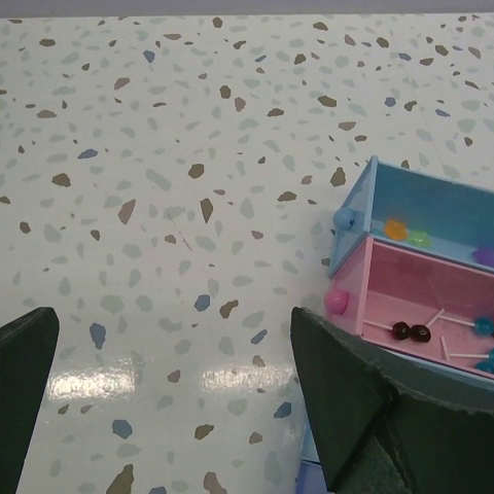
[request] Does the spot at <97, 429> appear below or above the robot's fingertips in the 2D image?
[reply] below
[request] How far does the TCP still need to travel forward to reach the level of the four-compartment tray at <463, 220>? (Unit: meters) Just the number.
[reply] 0.166
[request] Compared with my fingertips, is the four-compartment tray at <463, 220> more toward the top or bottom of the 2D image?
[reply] top
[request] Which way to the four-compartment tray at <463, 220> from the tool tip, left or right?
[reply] right
